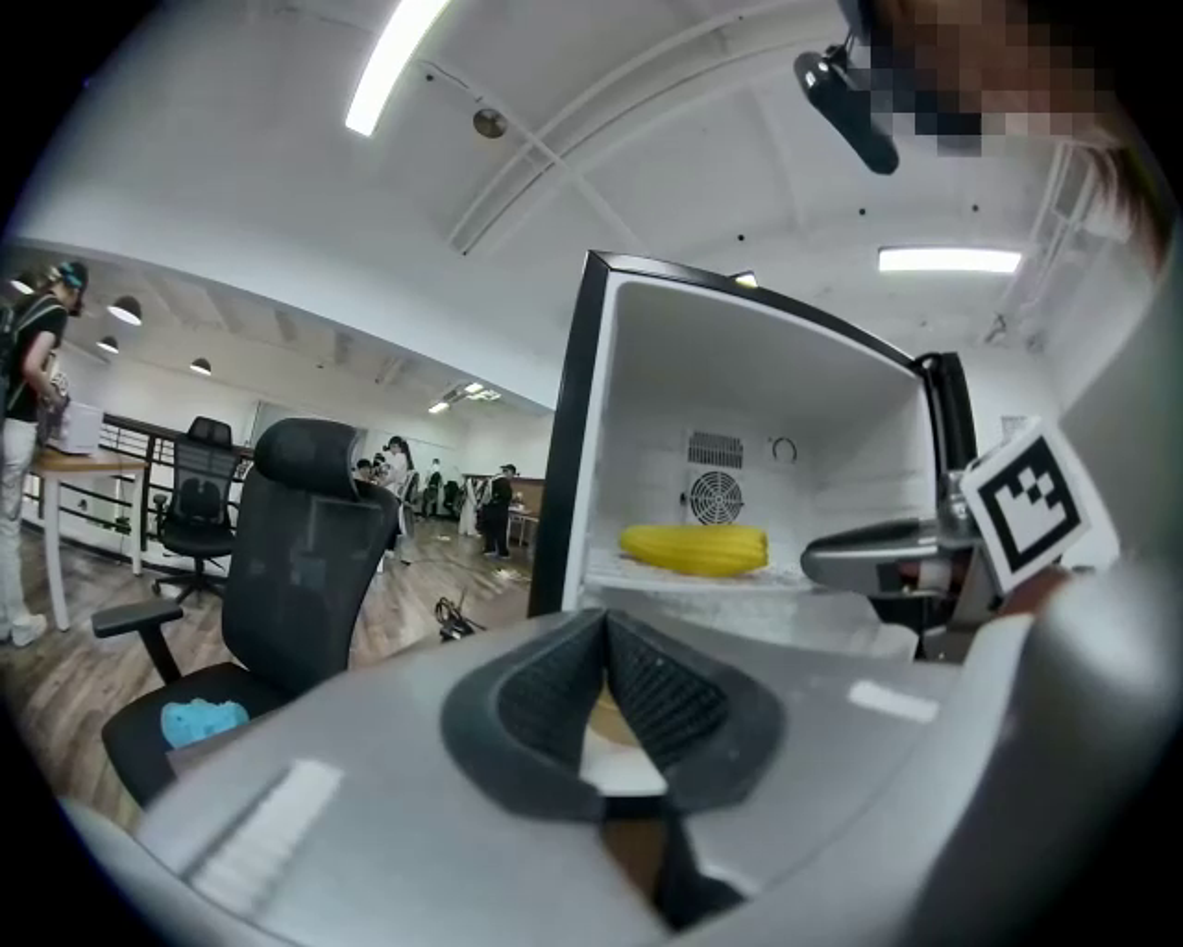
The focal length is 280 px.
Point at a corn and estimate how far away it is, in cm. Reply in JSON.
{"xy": [695, 546], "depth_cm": 25.3}
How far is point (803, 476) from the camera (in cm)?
39.6
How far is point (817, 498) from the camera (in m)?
0.38
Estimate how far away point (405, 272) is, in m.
1.97
